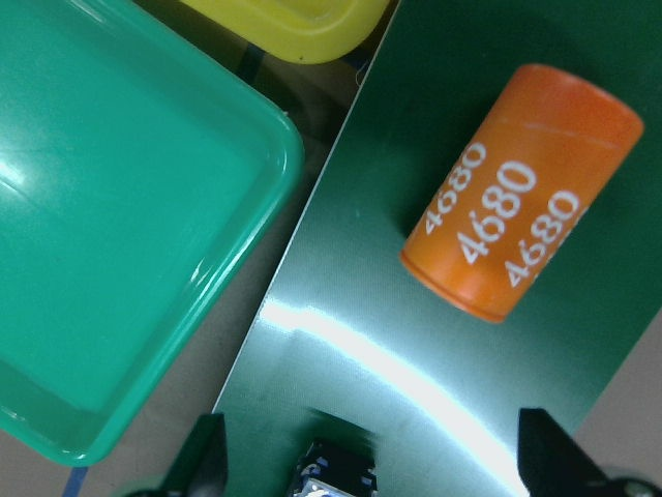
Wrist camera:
Estimate how far from the lens point (572, 126) is.
1: 142 millimeters 2: 91 millimeters
1
From where this photo was taken, how far away is point (201, 455)?
1: 121 millimeters 2: 62 millimeters
1
From the camera, how far is point (457, 230)?
1: 159 millimeters 2: 252 millimeters 3: 399 millimeters
1
Please give distance of point (88, 262) from point (201, 455).
1: 103 millimeters 2: 54 millimeters 3: 199 millimeters
3
camera to point (88, 262) longer than camera to point (445, 60)?
1: No 2: Yes
2
depth from camera for point (313, 142)
1: 260 millimeters 2: 135 millimeters
1
Let me check the distance from point (445, 60) to point (572, 126).
1: 24 millimeters 2: 38 millimeters 3: 59 millimeters
3
